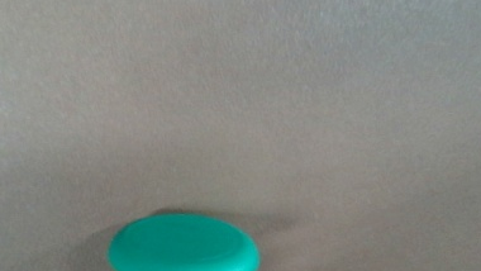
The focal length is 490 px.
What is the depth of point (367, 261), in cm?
15.0
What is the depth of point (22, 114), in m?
0.133
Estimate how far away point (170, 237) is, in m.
0.128
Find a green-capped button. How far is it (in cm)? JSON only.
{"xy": [184, 258], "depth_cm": 12.0}
